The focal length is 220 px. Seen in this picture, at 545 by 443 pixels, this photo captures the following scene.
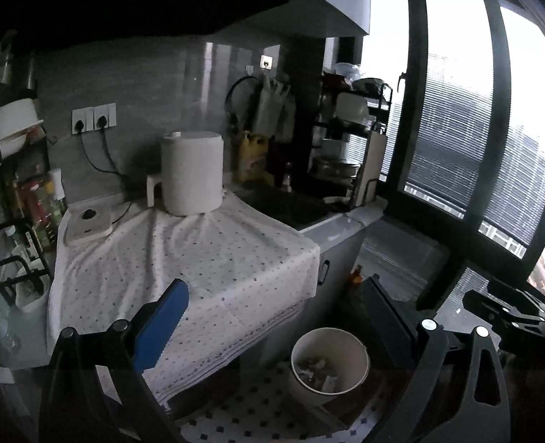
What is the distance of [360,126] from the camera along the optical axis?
2.576ft

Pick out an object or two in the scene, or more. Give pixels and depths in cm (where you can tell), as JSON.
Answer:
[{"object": "round white bin", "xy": [329, 365], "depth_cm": 66.7}, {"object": "dotted white cloth", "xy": [188, 258], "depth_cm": 51.1}, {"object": "white appliance", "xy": [192, 172], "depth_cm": 61.9}, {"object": "shelf rack", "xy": [21, 211]}]

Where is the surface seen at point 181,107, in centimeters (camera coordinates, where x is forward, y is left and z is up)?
(71.7, 35.3, 44.1)

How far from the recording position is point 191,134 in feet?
2.133

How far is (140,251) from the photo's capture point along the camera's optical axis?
501mm

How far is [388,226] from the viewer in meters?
0.954

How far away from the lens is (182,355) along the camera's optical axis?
1.297 feet

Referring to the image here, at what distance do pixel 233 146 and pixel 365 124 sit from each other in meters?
0.589

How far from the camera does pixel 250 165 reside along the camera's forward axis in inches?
38.45

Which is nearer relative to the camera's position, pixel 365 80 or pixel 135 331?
pixel 135 331

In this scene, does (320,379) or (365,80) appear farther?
(365,80)

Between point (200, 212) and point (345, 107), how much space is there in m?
0.684

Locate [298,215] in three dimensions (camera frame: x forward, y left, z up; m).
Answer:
(0.988, -0.117, 0.029)

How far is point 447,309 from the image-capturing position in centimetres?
75.0

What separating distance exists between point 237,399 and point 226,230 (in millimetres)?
966

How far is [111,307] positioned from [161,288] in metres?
0.124

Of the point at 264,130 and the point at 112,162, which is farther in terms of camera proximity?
the point at 264,130

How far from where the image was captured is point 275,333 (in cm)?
76.4
